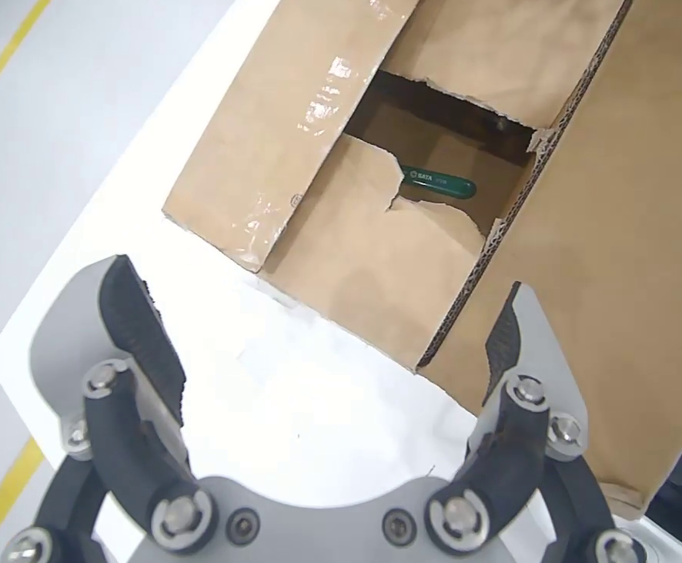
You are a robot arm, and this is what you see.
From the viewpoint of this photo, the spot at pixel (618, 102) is eight inches away.
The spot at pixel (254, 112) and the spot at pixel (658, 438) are twelve inches apart.
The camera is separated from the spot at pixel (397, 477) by fifteen inches.
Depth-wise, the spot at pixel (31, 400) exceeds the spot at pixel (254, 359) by three inches.
